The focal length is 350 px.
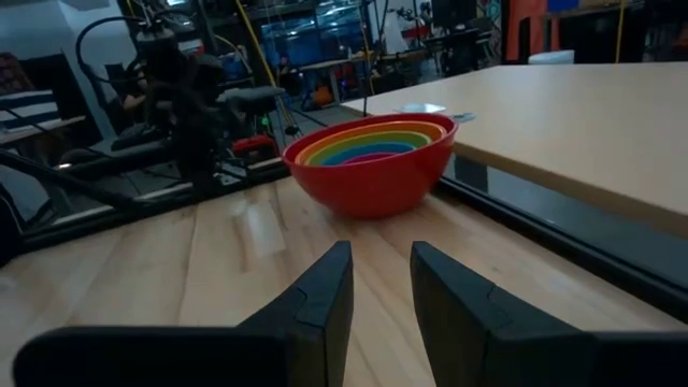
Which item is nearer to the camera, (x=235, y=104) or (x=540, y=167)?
(x=540, y=167)

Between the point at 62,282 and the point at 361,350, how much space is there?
0.495m

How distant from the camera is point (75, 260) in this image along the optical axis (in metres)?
0.581

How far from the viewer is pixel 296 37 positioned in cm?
506.0

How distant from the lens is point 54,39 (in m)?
3.773

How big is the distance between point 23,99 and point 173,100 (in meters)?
2.722

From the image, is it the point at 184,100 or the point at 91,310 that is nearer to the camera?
the point at 91,310

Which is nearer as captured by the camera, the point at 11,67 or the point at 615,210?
the point at 615,210

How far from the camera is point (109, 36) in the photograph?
4.073 meters

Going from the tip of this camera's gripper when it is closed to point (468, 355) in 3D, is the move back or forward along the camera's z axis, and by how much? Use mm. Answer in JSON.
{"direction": "back", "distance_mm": 43}

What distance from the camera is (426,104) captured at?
99.5 centimetres

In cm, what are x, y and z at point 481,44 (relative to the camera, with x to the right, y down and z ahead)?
(160.4, -179.3, 411.9)

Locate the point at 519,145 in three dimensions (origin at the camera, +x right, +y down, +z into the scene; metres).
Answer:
(0.275, -0.079, 0.550)

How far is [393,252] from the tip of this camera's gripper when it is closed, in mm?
322

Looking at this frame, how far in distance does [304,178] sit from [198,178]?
14.34 inches

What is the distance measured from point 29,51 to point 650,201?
5.167 metres

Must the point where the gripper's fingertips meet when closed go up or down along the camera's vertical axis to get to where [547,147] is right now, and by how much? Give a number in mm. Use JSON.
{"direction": "up", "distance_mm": 90}

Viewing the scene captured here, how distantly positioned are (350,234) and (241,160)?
0.460m

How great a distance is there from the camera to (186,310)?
15.63 inches

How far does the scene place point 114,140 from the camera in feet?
3.935

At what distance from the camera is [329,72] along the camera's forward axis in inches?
205.75

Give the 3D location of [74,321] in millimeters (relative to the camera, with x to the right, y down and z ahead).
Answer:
(-329, 153, 417)

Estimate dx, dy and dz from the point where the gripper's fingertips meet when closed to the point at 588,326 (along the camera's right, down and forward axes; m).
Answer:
(0.181, 0.085, 0.163)

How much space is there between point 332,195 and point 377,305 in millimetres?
164

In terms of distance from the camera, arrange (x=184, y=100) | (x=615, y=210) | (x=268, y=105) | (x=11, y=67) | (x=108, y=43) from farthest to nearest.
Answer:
(x=108, y=43), (x=11, y=67), (x=268, y=105), (x=184, y=100), (x=615, y=210)

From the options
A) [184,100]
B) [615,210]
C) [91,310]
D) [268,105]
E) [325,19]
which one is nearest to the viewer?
[615,210]

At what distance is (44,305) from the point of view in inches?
18.30
